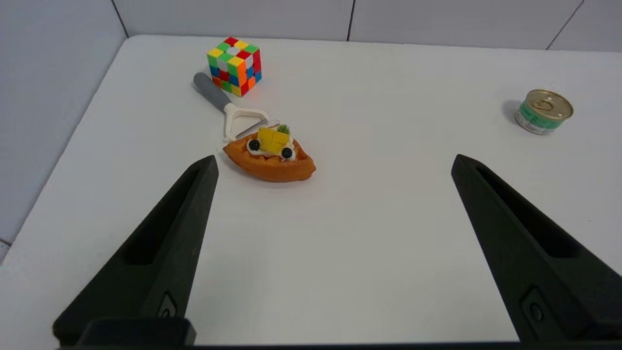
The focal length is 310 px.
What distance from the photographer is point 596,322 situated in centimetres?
6.2

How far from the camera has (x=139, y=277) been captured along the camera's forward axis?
0.070 m

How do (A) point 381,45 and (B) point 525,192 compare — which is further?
(A) point 381,45

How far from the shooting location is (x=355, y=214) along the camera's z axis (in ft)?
1.238

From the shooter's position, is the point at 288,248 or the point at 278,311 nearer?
the point at 278,311

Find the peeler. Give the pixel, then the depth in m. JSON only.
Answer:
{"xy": [228, 104], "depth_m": 0.450}

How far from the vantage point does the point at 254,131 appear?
0.444 metres

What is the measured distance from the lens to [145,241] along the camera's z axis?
0.082 meters

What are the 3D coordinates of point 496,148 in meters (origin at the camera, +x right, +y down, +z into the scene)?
(0.265, -0.045, 0.456)

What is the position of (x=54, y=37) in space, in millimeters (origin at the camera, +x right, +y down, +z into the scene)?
(-326, -177, 387)

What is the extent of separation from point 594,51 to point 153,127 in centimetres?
83.5

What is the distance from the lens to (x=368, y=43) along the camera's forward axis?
0.592 metres

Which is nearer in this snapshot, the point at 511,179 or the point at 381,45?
the point at 511,179

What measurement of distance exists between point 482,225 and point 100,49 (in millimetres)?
591

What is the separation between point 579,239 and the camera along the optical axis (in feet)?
1.236

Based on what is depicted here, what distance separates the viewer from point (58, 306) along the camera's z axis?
298 millimetres

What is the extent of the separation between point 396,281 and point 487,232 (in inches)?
9.99

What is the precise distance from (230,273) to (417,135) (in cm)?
31.9
